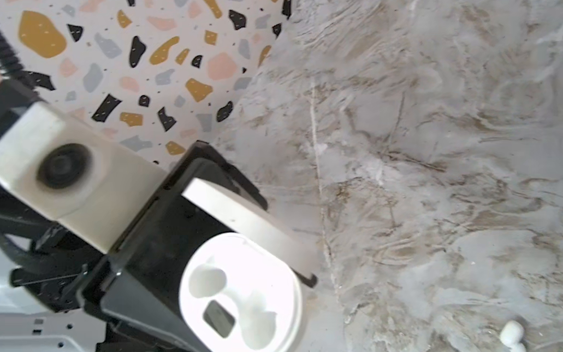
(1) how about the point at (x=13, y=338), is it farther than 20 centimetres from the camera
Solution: Yes.
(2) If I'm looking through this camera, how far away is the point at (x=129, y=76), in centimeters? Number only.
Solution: 68
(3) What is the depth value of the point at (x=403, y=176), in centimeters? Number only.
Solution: 43
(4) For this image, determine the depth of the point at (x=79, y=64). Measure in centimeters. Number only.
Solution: 63
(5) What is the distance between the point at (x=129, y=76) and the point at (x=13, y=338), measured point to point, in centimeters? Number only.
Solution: 43
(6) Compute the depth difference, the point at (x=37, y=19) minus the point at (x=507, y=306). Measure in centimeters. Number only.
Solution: 26
